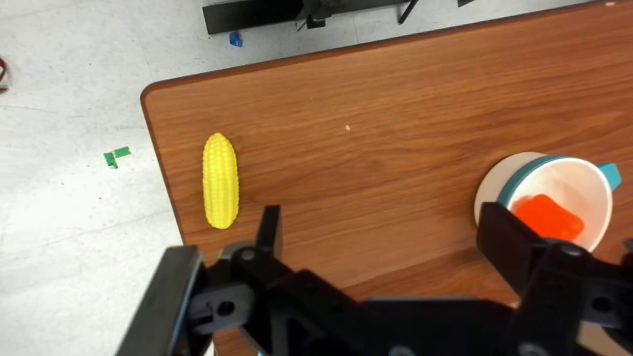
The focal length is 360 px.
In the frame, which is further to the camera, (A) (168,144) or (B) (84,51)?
(B) (84,51)

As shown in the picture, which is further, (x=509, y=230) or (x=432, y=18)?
(x=432, y=18)

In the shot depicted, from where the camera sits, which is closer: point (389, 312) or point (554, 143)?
point (389, 312)

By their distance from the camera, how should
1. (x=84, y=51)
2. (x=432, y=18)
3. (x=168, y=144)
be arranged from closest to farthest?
(x=168, y=144), (x=84, y=51), (x=432, y=18)

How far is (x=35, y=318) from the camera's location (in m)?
1.036

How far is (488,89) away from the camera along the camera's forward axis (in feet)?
1.308

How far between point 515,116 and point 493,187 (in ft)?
0.280

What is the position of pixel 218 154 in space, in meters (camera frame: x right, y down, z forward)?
(-0.091, -0.023, 0.333)

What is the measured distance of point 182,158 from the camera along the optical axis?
0.354 m

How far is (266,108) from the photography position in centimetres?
35.8

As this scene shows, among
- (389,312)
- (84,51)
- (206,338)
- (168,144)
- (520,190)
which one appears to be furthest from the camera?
(84,51)

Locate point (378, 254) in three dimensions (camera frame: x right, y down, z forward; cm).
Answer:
(7.0, 8.8, 42.0)

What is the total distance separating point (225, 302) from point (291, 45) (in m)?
0.987

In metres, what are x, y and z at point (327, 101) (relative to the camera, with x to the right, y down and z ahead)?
(0.010, -0.080, 0.369)

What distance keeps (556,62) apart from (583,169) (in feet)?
0.403

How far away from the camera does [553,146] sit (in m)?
0.430

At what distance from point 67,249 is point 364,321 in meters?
1.178

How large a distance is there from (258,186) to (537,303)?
0.311m

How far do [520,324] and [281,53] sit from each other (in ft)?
3.334

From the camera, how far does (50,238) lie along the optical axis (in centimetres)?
99.2

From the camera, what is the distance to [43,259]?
1.001 meters

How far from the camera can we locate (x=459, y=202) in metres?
0.424

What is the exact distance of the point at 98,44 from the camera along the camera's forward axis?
915 mm
